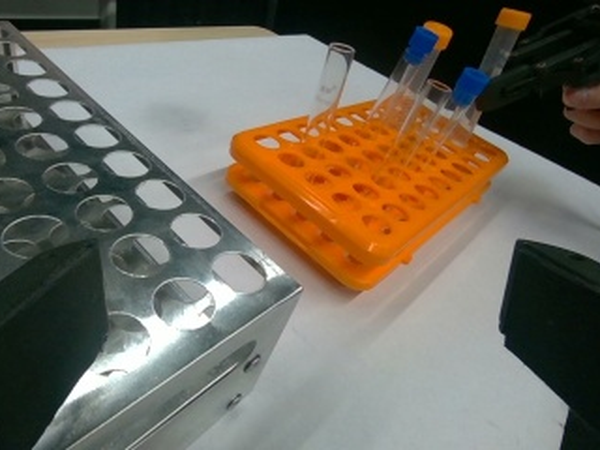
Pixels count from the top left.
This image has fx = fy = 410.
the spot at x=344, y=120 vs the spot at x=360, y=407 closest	spot at x=360, y=407
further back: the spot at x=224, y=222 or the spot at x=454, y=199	spot at x=454, y=199
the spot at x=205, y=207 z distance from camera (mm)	159
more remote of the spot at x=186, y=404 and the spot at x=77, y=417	spot at x=186, y=404
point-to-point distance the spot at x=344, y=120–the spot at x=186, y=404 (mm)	286
